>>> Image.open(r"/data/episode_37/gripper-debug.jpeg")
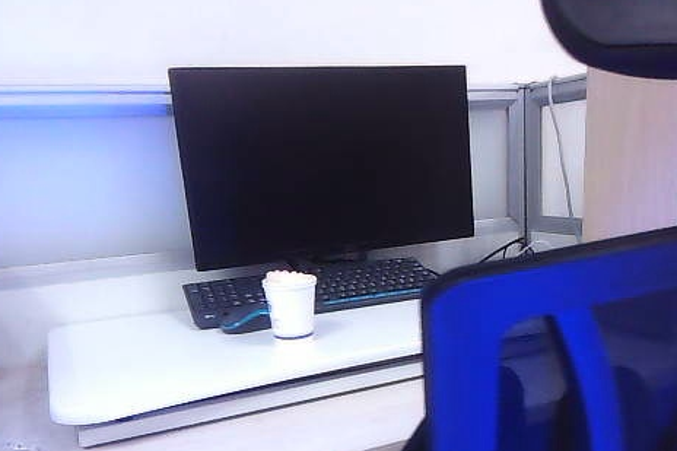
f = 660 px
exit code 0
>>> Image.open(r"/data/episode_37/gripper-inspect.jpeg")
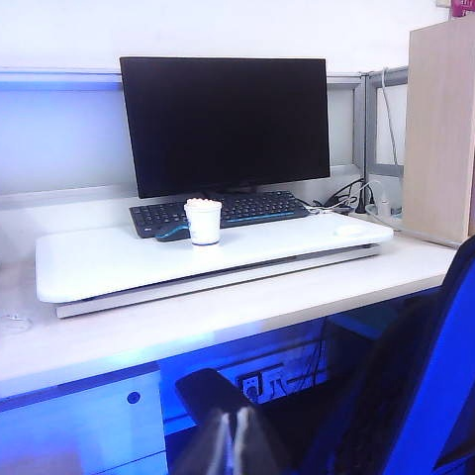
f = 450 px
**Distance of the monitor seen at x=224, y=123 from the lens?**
120.1 cm

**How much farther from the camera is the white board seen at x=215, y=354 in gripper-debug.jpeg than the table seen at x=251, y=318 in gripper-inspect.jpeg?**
18.1 cm

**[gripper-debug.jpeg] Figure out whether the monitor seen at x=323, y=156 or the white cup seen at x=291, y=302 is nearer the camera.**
the white cup

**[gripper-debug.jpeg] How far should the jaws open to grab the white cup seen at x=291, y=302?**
6.7 cm

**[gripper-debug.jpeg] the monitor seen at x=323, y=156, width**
33.8 cm

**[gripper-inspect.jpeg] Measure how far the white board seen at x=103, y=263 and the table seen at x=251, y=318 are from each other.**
33.7 cm

